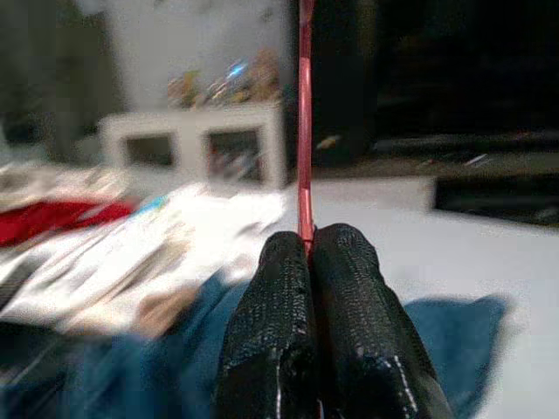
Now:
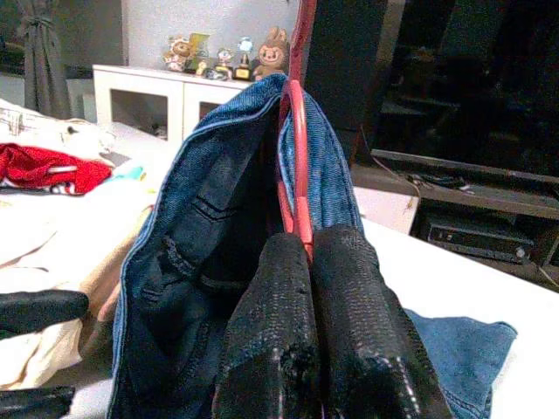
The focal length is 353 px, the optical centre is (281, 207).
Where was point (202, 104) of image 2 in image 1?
[204, 133]
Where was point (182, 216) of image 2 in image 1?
moved
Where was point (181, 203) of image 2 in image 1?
moved
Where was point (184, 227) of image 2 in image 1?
moved
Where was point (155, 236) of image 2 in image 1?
moved
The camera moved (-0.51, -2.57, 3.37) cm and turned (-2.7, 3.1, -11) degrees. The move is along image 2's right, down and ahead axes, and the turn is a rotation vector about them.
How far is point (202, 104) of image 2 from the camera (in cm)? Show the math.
Same point in image 1: (204, 133)
Lens distortion: small
Without the rotation = (204, 133) rotated by (2.7, -3.1, 11) degrees = (200, 99)
Disparity in y = 99 - 104 = -5 px, too small to triangulate
Estimated depth ≈ 135.5 cm
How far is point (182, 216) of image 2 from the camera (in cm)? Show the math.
Same point in image 1: it moved, so can't triangulate
Estimated depth ≈ 19.6 cm
